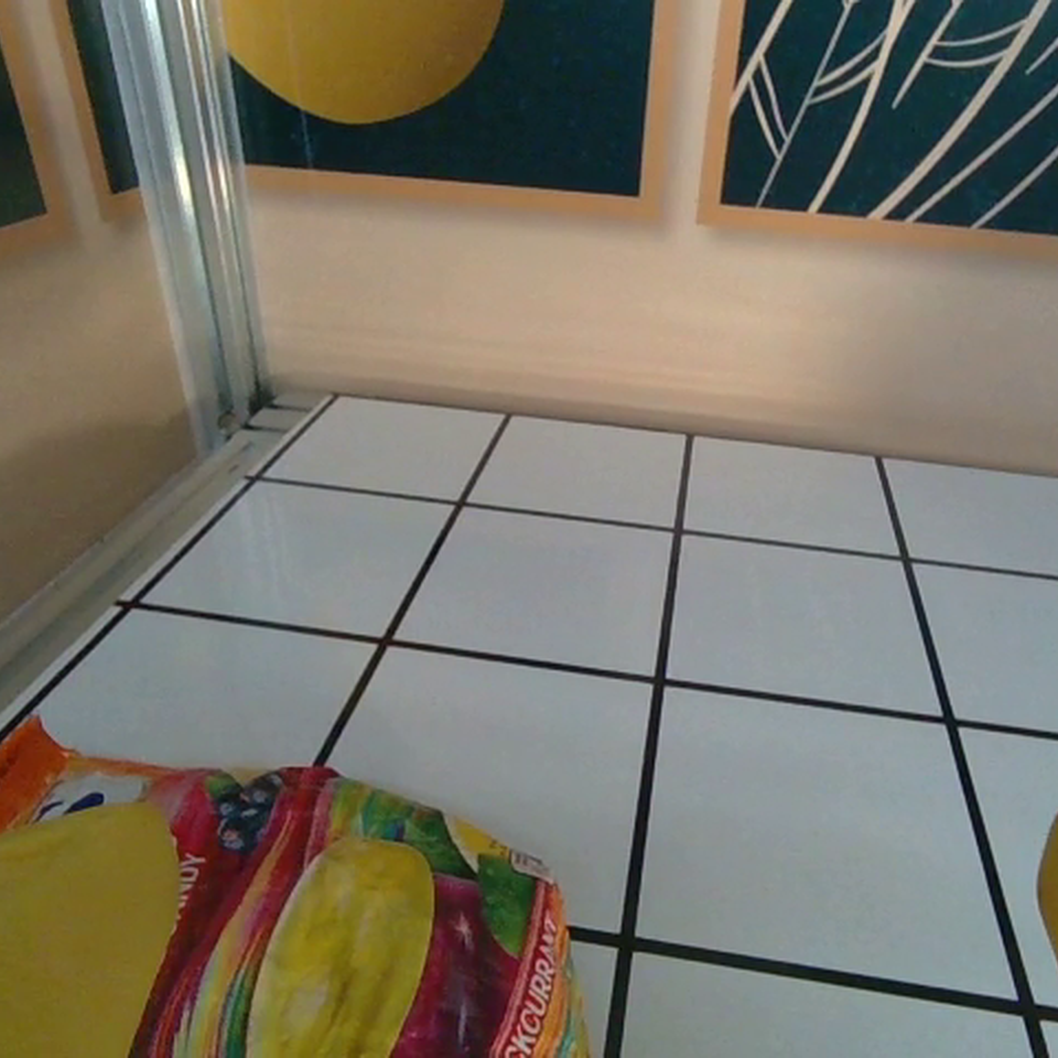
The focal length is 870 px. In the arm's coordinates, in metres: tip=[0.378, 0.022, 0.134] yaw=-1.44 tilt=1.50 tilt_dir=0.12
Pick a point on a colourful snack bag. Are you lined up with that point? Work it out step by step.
Colourful snack bag: at (333, 904)
Going straight down, the gripper lands: below the picture
Error right in the picture ~ -0.048 m
Error up in the picture ~ 0.048 m
Picture right, in the arm's axes = (cos(yaw), sin(yaw)) = (cos(-1.44), sin(-1.44)) = (0.130, -0.991)
Picture up, in the arm's axes = (-sin(yaw), cos(yaw)) = (0.991, 0.130)
Move = error right * picture right + error up * picture up = -0.048 * (0.130, -0.991) + 0.048 * (0.991, 0.130) = (0.041, 0.054) m
Target = tip + move = (0.378, 0.022) + (0.041, 0.054) = (0.419, 0.076) m
Distance to move = sqrt(0.041**2 + 0.054**2) = 0.068 m
Lined up (within 0.02 m)? 0.068 >= 0.02, so no
